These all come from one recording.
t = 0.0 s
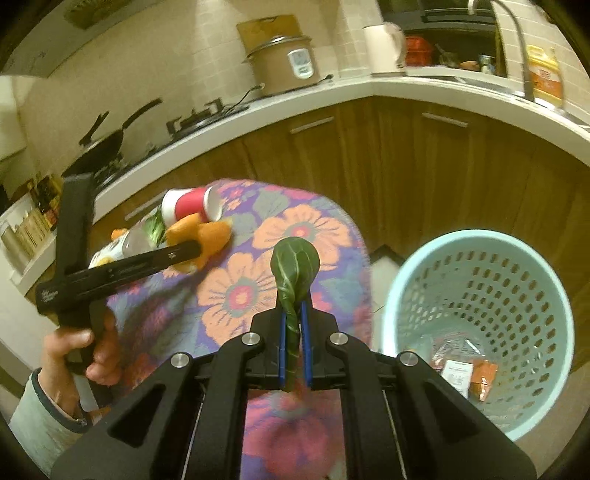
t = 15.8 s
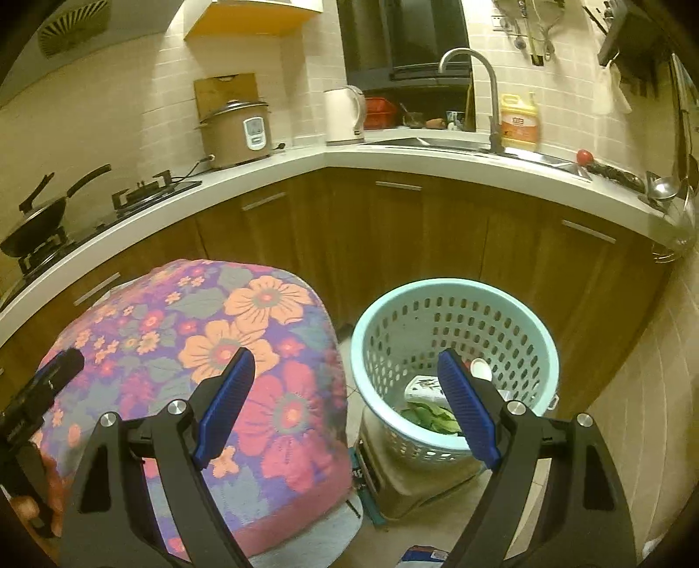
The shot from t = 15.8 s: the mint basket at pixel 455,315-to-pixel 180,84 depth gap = 12.5 inches
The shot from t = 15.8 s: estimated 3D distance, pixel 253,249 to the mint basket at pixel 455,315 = 22.0 inches
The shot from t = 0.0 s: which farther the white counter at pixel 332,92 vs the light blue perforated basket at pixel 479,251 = the white counter
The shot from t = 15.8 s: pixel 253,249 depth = 28.6 inches
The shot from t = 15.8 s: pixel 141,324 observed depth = 12.2 inches
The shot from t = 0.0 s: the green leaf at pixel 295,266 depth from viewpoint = 4.3 inches
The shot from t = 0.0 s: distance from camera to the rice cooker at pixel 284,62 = 25.6 inches
